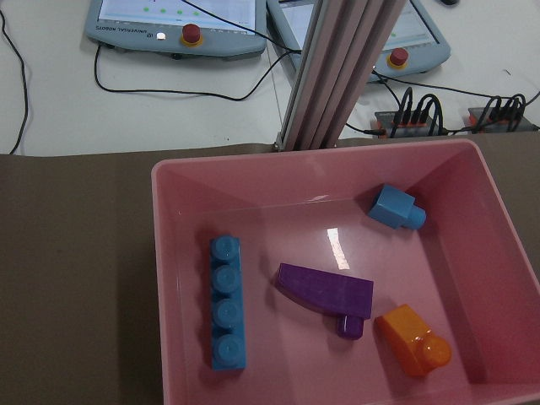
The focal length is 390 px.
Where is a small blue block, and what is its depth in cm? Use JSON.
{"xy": [396, 208], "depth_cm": 43.5}
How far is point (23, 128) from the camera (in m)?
0.579
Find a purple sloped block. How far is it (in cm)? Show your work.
Pixel: (325, 291)
Opposite edges: (282, 294), (370, 311)
Span in pixels = √((370 - 282)² + (311 - 294)²) = 90 px
Physical span ≈ 9.0 cm
Distance = focal length · physical span / span in pixels = 390 · 9.0 / 90 = 39.0 cm
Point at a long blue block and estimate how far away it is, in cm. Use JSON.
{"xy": [229, 300], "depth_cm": 36.3}
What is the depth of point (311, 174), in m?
0.406
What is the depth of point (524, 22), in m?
0.847
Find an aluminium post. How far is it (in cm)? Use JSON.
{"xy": [329, 76], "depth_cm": 35.5}
